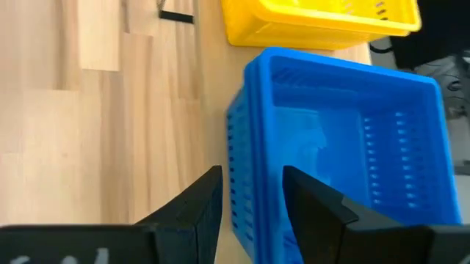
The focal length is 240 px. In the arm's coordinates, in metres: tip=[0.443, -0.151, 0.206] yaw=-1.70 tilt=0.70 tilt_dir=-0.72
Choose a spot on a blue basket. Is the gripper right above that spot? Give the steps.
Blue basket: pixel (330, 116)
Spot straight below the gripper: (257, 174)
Error right in the picture ≈ 0.096 m
Error up in the picture ≈ 0.051 m
Picture right, in the arm's axes = (cos(yaw), sin(yaw)) = (cos(-1.70), sin(-1.70)) = (-0.129, -0.992)
Picture up, in the arm's axes = (-sin(yaw), cos(yaw)) = (0.992, -0.129)
Move = error right × picture right + error up × picture up = 0.096 × (-0.129, -0.992) + 0.051 × (0.992, -0.129) = (0.038, -0.102) m
Target = tip + move = (0.443, -0.151) + (0.038, -0.102) = (0.481, -0.253) m
Length of the move = √(0.038² + (-0.102)²) = 0.109 m
Lined up (within 0.02 m)? 0.109 ≥ 0.02, so no
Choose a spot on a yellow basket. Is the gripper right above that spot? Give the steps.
Yellow basket: pixel (304, 24)
Spot straight below the gripper: (257, 174)
Error right in the picture ≈ 0.032 m
Error up in the picture ≈ 0.087 m
Picture right, in the arm's axes = (cos(yaw), sin(yaw)) = (cos(-1.70), sin(-1.70)) = (-0.129, -0.992)
Picture up, in the arm's axes = (-sin(yaw), cos(yaw)) = (0.992, -0.129)
Move = error right × picture right + error up × picture up = 0.032 × (-0.129, -0.992) + 0.087 × (0.992, -0.129) = (0.082, -0.043) m
Target = tip + move = (0.443, -0.151) + (0.082, -0.043) = (0.525, -0.194) m
Length of the move = √(0.082² + (-0.043)²) = 0.093 m
Lined up (within 0.02 m)? 0.093 ≥ 0.02, so no
